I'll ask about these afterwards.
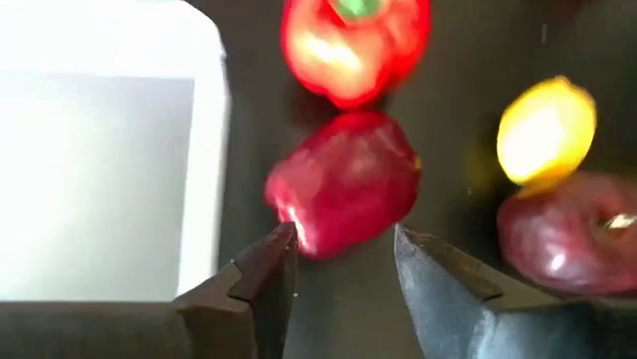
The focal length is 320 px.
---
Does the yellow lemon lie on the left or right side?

Right

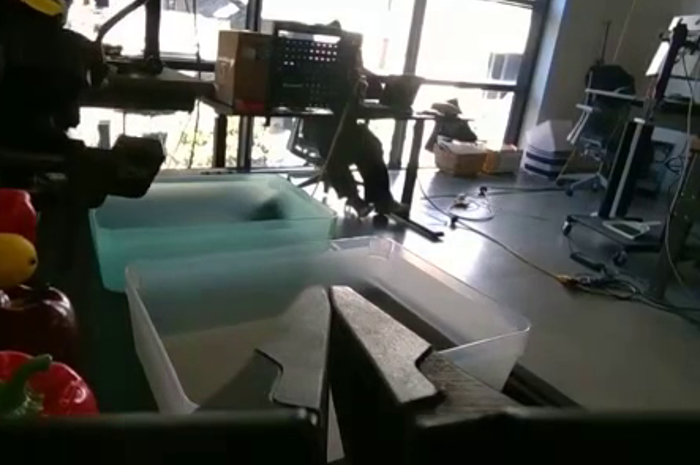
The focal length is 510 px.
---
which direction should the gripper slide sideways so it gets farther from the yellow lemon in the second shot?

Right

